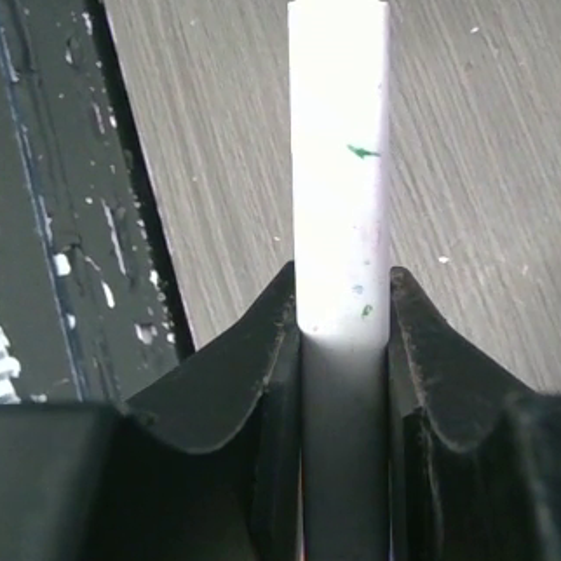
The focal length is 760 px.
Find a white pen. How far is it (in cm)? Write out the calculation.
Location: (340, 112)
Edges: (293, 210), (385, 210)
Apparent size = 385 - 293 = 92 px
Real size ≈ 1.2 cm
Depth = focal length × real size / apparent size = 760 × 1.2 / 92 = 9.9 cm
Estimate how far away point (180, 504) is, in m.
0.048
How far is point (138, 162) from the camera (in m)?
0.379
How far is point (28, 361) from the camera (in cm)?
38.8
